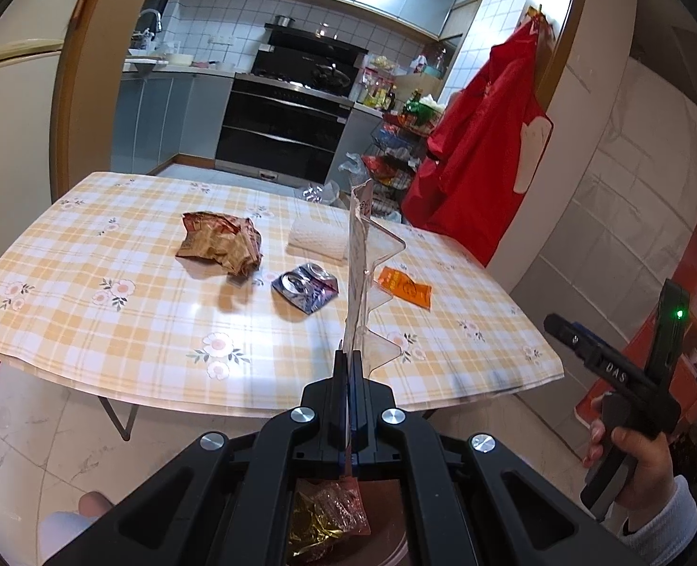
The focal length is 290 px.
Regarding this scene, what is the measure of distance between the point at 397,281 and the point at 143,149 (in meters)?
1.67

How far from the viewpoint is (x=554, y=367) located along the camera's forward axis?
1.804 ft

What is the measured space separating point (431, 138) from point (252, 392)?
1035 mm

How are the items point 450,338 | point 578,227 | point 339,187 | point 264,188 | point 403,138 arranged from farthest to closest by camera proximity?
1. point 264,188
2. point 339,187
3. point 403,138
4. point 578,227
5. point 450,338

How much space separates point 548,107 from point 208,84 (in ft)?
6.83

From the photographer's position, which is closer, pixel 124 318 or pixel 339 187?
pixel 124 318

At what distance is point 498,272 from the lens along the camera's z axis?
3.609ft

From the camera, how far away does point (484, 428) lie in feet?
3.16

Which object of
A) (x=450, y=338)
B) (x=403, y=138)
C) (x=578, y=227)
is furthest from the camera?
(x=403, y=138)

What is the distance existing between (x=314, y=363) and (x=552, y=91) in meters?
1.09

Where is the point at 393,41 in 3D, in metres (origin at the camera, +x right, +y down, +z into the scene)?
(0.415, -2.181, 1.934)

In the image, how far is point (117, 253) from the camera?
14.26 inches

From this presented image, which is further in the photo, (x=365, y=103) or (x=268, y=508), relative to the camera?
(x=365, y=103)

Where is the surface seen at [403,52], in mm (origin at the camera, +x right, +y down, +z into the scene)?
(504, -2099, 2003)

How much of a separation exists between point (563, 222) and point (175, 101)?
90.80 inches

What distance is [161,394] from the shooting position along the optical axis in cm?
24.5

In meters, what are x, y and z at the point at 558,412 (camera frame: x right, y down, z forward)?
(0.990, 0.608, 1.003)

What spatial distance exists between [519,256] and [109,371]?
4.266 feet

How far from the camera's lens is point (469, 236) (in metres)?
0.93

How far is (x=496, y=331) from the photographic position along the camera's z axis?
0.59 m

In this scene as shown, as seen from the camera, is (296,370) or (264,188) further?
(264,188)

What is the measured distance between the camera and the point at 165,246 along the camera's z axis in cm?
42.5

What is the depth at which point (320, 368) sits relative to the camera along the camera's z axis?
359 mm
